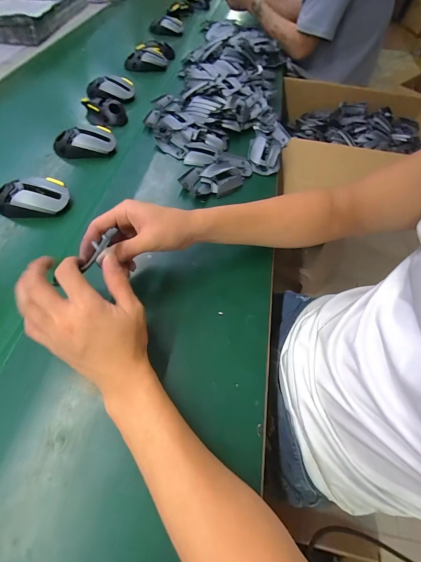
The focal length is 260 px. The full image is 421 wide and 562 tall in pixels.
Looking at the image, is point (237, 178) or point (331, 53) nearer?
point (237, 178)

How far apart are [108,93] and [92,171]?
255mm

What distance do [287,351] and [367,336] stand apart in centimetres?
12.6

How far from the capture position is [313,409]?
36.0 cm

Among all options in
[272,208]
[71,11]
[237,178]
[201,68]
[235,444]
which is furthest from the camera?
[71,11]

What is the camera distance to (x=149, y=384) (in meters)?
0.25

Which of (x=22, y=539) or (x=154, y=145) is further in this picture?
(x=154, y=145)

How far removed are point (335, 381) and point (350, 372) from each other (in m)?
0.02

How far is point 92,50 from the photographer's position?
3.201ft

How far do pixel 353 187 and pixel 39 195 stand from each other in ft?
1.50

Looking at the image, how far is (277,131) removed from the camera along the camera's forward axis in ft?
1.88

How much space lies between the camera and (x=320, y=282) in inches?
47.24

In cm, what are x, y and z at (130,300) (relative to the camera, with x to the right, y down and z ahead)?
(-7.7, 1.8, 25.3)

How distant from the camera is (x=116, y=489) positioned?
0.26 meters

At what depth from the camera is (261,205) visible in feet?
1.19

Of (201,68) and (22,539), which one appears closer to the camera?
(22,539)

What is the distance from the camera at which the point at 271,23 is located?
2.780 ft

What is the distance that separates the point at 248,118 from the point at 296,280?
0.72m

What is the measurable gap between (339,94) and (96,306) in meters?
1.01

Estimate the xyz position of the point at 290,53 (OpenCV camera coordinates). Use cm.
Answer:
(27.0, -76.8, 85.9)

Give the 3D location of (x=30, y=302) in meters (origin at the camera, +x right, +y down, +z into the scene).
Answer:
(-0.160, 0.019, 0.233)

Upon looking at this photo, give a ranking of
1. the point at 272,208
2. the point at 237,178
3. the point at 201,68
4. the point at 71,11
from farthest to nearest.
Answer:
the point at 71,11, the point at 201,68, the point at 237,178, the point at 272,208

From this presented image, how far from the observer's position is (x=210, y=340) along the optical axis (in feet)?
1.21
